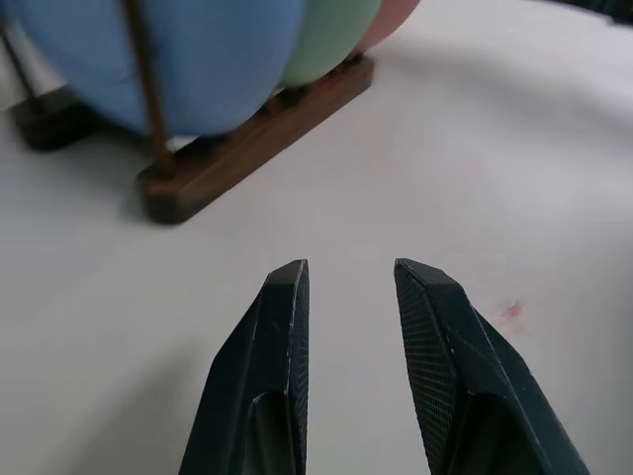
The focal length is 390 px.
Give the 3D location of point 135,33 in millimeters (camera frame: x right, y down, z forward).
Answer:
(-63, -72, 134)

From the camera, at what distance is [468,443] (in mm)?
63

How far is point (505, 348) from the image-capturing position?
0.066 meters

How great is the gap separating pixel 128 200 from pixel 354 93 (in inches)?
7.17

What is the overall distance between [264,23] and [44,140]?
0.508 feet

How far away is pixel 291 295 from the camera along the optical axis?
7.7cm

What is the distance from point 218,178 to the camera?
20.0cm

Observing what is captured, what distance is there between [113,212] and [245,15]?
11.3 cm

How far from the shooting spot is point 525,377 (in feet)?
0.202

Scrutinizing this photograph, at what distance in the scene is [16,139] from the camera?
0.223 metres

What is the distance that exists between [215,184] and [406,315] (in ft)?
0.455

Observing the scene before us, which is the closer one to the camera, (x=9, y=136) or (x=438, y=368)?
(x=438, y=368)

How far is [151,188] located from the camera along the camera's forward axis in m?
0.176

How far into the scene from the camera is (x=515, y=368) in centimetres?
6.3

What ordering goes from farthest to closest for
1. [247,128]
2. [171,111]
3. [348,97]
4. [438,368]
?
1. [348,97]
2. [247,128]
3. [171,111]
4. [438,368]

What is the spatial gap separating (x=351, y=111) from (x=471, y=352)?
0.244m

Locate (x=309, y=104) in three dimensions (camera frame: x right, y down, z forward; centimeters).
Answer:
(-0.5, -8.7, 25.1)

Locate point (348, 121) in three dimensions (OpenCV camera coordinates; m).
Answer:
(0.022, -0.082, 0.271)

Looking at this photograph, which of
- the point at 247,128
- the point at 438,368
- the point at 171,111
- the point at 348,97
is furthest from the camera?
the point at 348,97

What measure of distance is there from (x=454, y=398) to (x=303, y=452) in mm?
30

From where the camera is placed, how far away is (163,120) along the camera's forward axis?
6.51 inches

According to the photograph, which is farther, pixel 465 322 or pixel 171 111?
pixel 171 111

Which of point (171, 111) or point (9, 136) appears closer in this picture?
point (171, 111)
